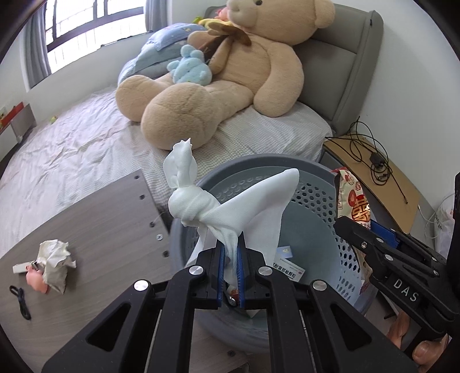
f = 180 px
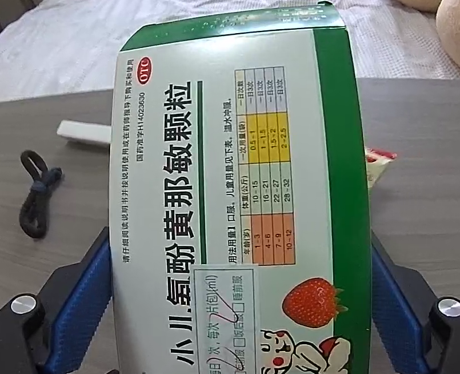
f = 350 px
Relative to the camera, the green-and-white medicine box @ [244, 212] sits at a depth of 9.8 centimetres.
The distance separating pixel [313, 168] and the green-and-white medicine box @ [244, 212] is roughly 2.3 centimetres.
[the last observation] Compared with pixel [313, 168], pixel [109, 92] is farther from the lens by 23.0 centimetres.
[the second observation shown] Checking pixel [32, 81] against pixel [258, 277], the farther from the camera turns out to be pixel [32, 81].
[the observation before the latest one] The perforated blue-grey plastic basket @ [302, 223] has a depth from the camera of 32.1 centimetres.
